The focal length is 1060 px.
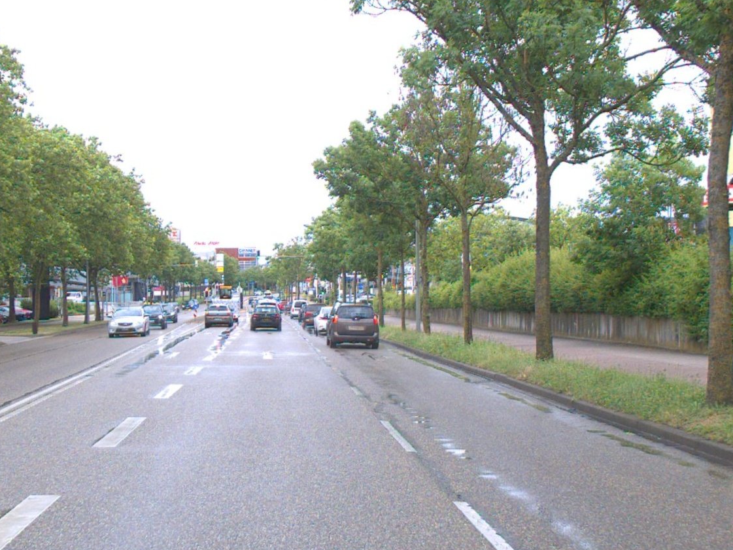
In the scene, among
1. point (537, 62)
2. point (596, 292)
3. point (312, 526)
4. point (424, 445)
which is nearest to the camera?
point (312, 526)

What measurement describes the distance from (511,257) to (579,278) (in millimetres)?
11318

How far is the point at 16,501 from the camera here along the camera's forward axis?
8.13m

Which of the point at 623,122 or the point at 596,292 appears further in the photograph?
the point at 596,292

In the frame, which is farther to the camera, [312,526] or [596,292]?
[596,292]

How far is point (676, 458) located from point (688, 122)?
11908 mm

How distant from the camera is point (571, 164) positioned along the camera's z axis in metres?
21.9

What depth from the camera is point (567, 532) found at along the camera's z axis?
751 cm

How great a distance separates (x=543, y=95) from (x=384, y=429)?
11.2 metres

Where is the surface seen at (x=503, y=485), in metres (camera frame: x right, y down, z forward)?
(1.21, 1.78, 9.43)

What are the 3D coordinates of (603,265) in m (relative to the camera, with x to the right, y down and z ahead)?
(7.25, -0.27, 33.02)

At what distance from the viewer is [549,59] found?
64.3ft

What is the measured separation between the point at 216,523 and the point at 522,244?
160 feet

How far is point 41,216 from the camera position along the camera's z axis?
46546mm

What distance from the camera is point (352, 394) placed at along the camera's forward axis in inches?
720

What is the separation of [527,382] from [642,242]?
46.9ft

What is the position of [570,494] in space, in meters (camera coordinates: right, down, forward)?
(1.74, 1.79, 9.14)

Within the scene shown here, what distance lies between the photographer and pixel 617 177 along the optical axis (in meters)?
33.6

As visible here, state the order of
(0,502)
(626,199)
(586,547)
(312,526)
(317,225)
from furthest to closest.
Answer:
1. (317,225)
2. (626,199)
3. (0,502)
4. (312,526)
5. (586,547)

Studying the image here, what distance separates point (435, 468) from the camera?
10276 mm

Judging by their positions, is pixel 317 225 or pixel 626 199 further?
pixel 317 225

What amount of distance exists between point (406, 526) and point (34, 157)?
38.6m

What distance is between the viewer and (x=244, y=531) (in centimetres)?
714
